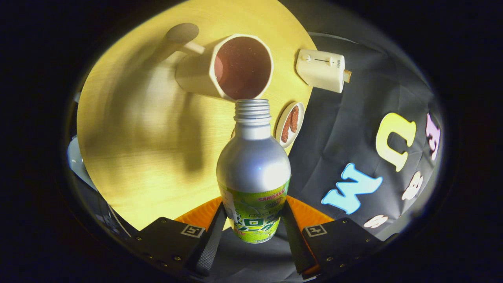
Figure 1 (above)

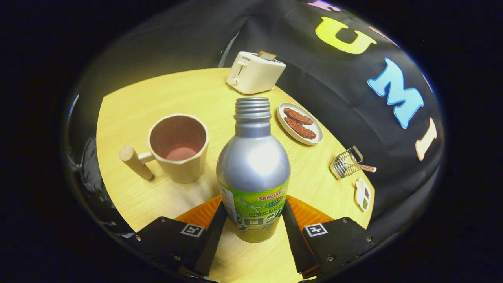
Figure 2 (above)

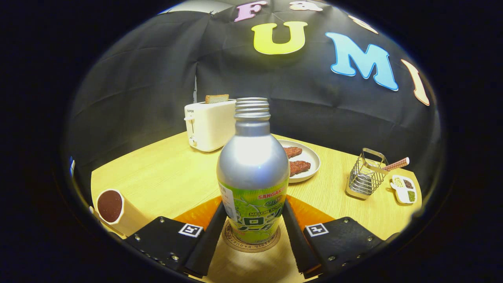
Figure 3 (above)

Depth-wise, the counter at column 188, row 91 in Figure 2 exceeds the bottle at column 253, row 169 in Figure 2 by 279mm.
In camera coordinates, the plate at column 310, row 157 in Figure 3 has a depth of 315mm.
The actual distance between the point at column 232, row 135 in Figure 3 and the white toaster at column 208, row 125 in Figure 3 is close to 116mm.
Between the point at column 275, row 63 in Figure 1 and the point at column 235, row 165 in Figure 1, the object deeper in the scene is the point at column 275, row 63 in Figure 1.
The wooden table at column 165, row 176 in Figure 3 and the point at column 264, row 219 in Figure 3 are 294mm apart.
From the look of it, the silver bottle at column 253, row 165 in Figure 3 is 82mm from the camera.
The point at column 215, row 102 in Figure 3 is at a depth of 406mm.
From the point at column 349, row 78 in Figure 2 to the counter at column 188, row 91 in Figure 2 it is 677mm.
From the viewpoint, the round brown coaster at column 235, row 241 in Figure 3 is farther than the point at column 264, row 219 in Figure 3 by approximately 26mm.
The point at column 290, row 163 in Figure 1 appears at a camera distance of 715mm.
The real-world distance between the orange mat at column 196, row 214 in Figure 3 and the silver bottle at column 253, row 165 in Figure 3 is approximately 78mm.
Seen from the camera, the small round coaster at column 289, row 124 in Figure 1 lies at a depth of 414mm.
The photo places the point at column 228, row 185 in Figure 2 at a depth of 87mm.
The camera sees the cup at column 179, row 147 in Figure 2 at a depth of 195mm.
